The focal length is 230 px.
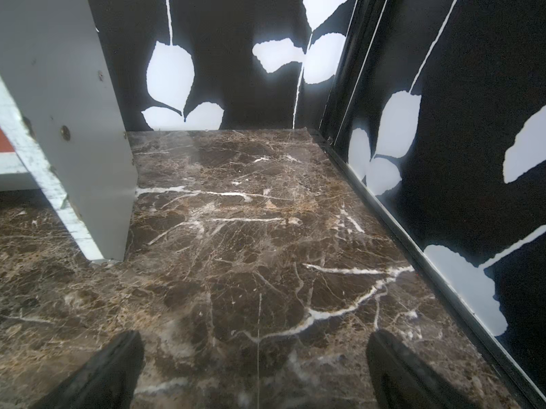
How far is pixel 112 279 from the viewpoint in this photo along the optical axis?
186mm

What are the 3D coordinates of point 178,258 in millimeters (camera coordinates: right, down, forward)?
(-91, 49, 211)

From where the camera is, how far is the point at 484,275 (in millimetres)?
275

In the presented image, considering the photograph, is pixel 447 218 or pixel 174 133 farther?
pixel 174 133

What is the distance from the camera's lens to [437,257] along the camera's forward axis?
12.68 inches

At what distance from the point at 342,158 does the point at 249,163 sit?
0.231 meters

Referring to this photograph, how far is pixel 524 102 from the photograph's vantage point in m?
0.239

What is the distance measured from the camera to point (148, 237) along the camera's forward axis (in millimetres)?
222

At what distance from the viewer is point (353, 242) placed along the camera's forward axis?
0.267 metres

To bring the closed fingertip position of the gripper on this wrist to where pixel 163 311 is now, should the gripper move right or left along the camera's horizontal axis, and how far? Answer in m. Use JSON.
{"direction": "left", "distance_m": 0.080}

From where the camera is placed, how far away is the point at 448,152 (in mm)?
302

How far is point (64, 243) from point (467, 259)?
435mm

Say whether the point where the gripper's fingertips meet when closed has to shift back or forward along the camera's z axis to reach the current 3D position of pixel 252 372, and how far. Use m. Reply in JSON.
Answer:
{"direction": "forward", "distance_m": 0.066}

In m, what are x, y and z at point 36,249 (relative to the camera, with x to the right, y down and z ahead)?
(-0.218, 0.038, 0.191)

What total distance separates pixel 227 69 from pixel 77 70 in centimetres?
27.2

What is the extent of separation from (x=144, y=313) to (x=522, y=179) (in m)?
0.361

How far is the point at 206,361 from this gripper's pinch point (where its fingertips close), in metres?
0.093

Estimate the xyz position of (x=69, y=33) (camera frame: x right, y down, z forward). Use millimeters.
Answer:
(-130, -101, 136)

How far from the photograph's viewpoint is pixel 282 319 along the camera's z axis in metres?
0.191

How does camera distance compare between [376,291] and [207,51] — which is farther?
[207,51]

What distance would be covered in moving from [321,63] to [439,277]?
1.185 ft

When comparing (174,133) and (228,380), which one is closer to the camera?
(228,380)

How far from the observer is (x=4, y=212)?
0.691 feet

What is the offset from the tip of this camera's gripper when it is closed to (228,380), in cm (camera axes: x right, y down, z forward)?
(-2.3, 6.1, 6.0)

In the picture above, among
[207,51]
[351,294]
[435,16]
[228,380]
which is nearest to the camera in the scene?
[228,380]

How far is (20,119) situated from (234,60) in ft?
1.117

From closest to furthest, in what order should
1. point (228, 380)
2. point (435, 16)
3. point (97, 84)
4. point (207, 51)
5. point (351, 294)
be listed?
point (228, 380)
point (97, 84)
point (351, 294)
point (435, 16)
point (207, 51)
